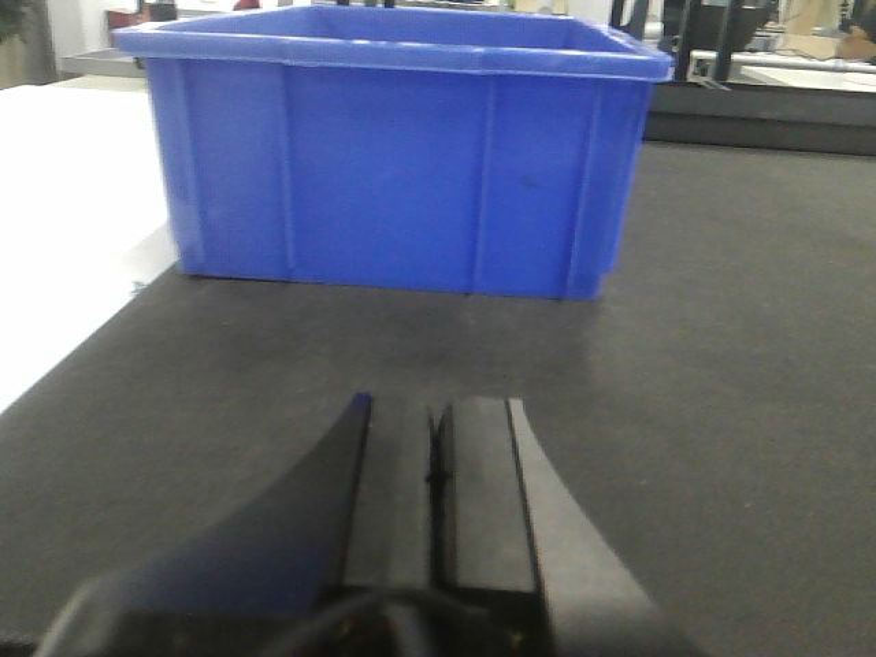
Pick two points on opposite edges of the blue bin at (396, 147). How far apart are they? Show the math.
True span ≈ 32.4 cm
Opposite edges: (156, 132), (635, 162)
Span in the image = sqrt((635 - 156)^2 + (162 - 132)^2) = 480 px
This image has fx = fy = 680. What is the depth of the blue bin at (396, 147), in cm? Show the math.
Distance from the camera = focal length * true span / span in the image = 680 * 32.4 / 480 = 45.9 cm
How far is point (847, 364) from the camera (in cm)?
43.1
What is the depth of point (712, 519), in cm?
29.8
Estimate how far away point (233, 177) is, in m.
0.479
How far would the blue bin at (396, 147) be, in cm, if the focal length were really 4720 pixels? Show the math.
Distance from the camera = focal length * true span / span in the image = 4720 * 32.4 / 480 = 318.6 cm
